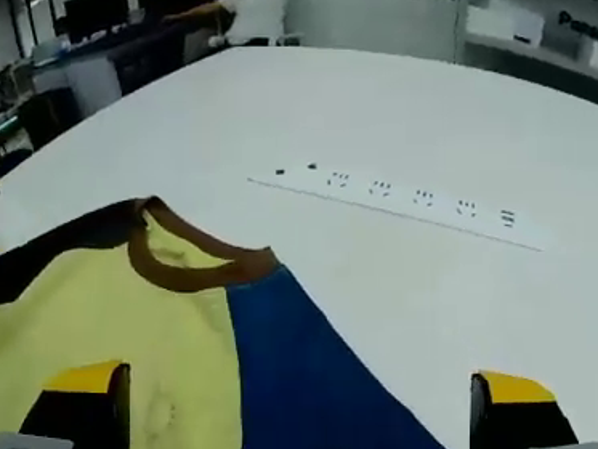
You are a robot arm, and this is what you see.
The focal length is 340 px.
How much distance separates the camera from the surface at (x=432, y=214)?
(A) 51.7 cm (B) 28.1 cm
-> (B)
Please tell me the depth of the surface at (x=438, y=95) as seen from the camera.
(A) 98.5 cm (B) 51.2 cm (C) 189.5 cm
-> (B)
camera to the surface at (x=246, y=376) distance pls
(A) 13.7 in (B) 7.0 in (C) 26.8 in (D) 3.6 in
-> (B)
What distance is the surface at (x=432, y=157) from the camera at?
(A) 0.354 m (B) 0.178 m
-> (A)
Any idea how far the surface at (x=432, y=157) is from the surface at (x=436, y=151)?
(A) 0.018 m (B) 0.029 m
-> (A)
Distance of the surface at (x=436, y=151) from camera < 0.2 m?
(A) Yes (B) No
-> (B)
